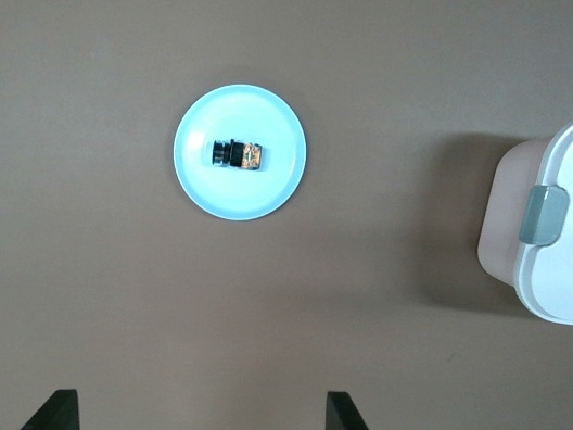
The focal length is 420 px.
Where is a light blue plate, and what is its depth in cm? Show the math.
Pixel: (241, 112)
Edge pixels: (239, 85), (239, 219)
Size in pixels = 219 - 85 = 134 px
Real size ≈ 18.6 cm
Distance from the camera = focal length × real size / size in pixels = 420 × 18.6 / 134 = 58.3 cm
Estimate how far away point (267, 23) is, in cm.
57.3
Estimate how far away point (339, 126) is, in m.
0.596
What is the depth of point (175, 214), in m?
0.627
